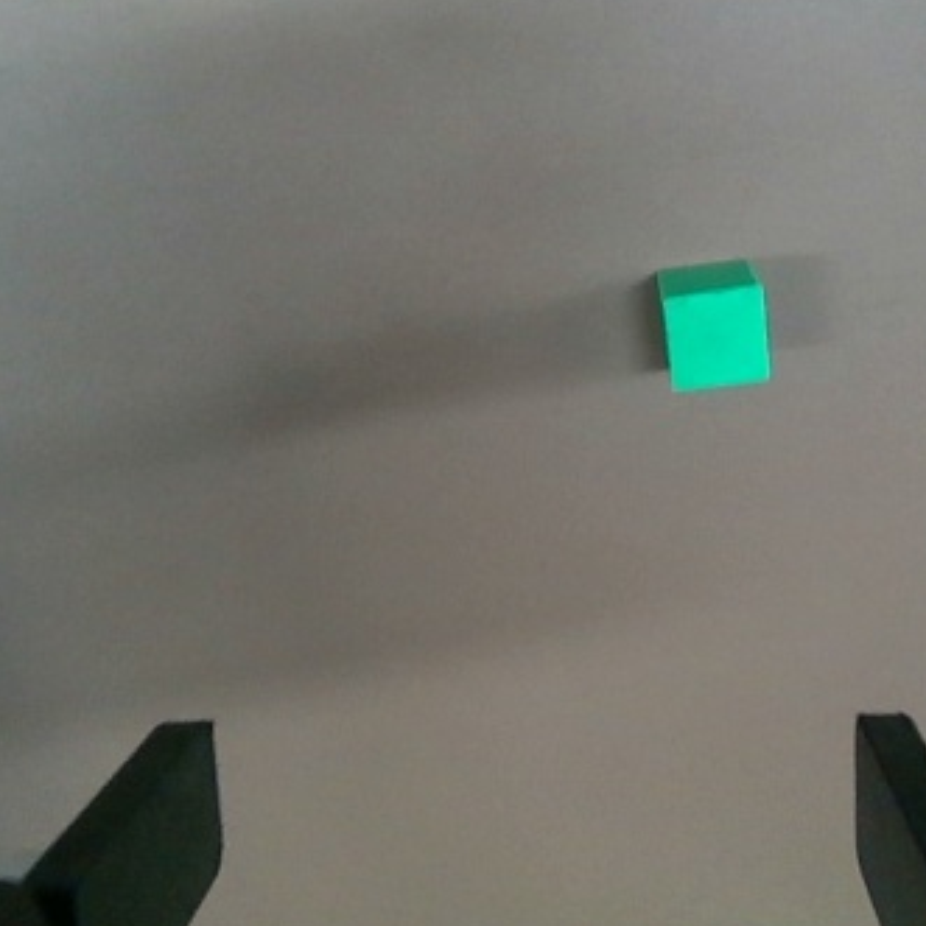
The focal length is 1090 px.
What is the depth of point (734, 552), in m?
0.453
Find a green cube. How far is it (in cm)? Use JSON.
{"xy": [711, 303], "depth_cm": 38.2}
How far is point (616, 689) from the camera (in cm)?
47.7
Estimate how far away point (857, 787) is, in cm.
14.6
